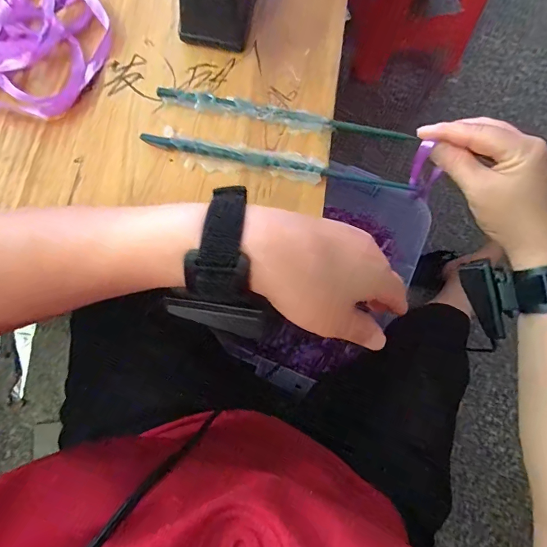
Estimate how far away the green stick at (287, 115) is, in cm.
33.9
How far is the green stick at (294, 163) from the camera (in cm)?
32.2
